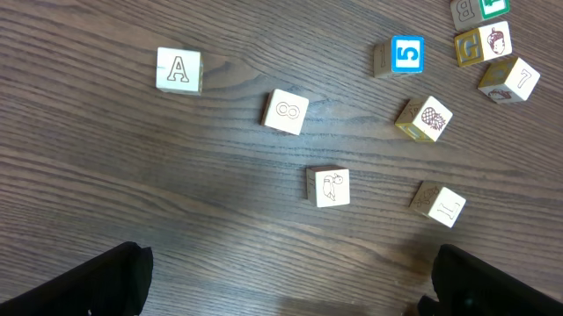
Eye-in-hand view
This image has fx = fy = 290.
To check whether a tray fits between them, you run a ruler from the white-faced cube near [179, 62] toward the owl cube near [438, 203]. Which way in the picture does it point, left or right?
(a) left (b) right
b
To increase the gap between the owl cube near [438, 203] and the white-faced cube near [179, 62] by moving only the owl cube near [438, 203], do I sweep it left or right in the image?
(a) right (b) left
a
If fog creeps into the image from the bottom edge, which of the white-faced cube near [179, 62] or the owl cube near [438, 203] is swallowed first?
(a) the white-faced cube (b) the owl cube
b
